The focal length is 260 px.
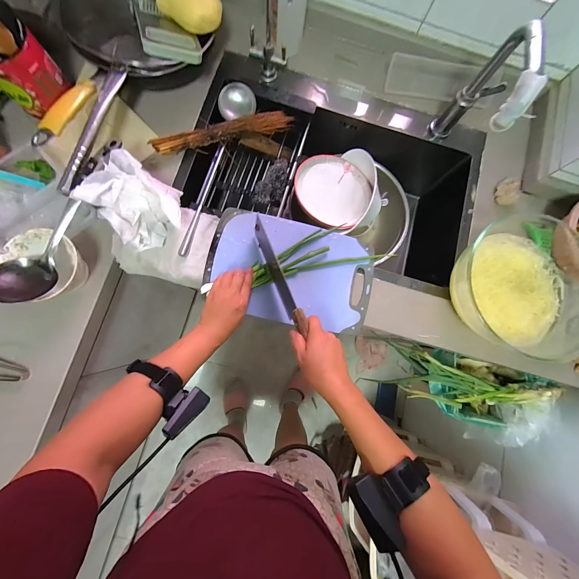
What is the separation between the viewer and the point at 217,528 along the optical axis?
1.025 feet

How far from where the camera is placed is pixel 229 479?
38.9 cm

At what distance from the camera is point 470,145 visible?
2.081 ft

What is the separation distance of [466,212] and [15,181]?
96.6cm

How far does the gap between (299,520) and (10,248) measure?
0.63 meters

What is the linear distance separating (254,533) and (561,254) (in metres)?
0.76

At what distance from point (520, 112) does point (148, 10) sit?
0.71m

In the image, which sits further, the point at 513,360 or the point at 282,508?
the point at 513,360

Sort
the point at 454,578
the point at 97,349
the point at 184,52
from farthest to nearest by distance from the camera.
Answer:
the point at 97,349
the point at 184,52
the point at 454,578

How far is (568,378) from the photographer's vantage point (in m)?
0.57

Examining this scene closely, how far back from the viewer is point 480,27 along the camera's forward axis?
1.859ft

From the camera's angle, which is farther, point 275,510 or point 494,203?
point 494,203

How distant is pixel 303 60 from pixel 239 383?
120.2cm

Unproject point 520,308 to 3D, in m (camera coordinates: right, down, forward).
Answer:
(0.457, 0.038, 0.518)

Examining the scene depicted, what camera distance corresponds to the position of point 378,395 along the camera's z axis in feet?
4.11

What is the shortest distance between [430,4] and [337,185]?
15.87 inches

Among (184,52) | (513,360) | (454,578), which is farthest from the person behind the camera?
(513,360)

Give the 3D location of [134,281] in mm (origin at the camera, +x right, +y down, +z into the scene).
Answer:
(-417, -22, 701)

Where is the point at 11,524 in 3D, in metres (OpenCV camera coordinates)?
(-0.230, 0.194, 0.216)

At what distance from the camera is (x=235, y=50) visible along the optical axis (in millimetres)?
636

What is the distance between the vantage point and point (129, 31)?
0.51m

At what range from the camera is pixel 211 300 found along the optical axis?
18.50 inches
